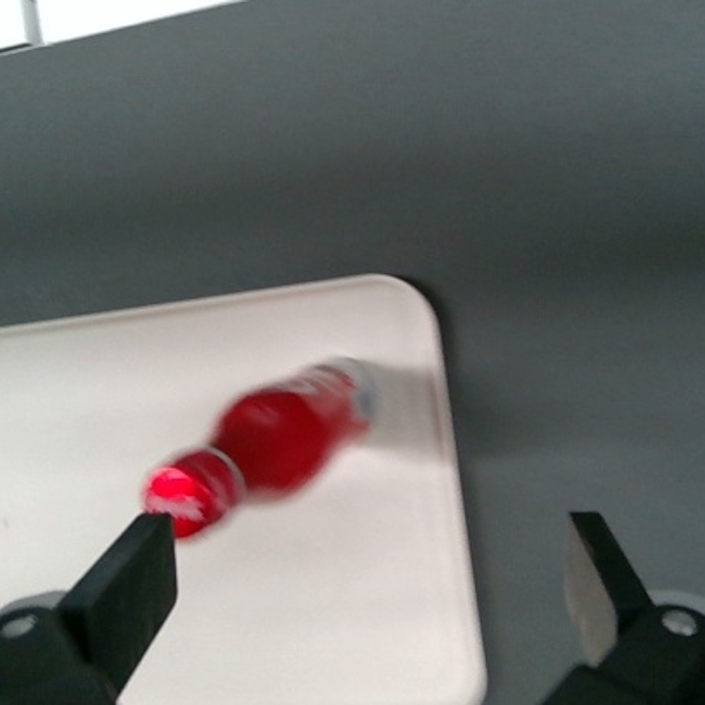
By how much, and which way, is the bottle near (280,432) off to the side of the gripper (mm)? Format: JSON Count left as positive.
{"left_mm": 42}
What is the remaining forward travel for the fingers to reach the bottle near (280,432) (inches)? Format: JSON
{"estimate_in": 5}
